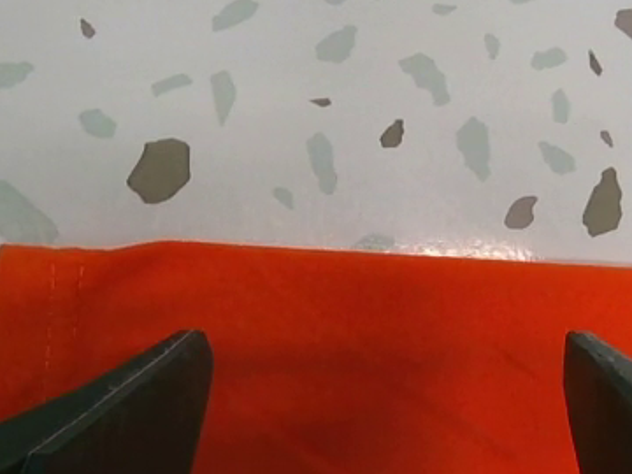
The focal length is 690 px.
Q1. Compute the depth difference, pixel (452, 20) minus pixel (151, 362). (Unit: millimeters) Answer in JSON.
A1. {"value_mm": 89}

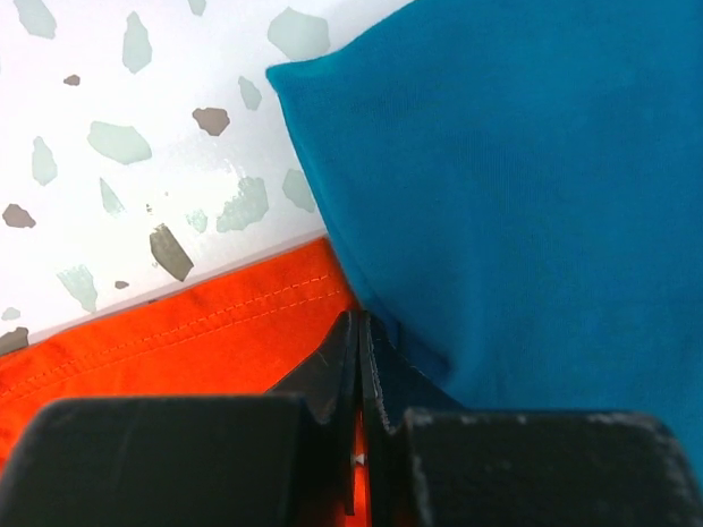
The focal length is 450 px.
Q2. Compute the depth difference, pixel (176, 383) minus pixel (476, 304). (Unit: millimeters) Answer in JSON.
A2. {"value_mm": 27}

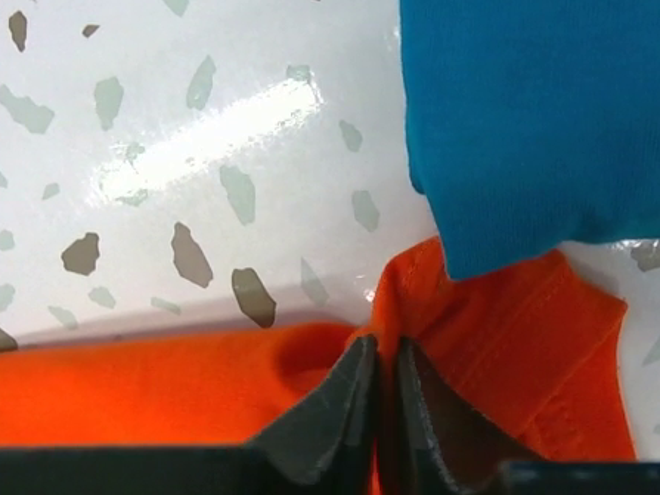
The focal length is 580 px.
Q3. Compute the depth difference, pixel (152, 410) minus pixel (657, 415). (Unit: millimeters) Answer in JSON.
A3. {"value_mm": 37}

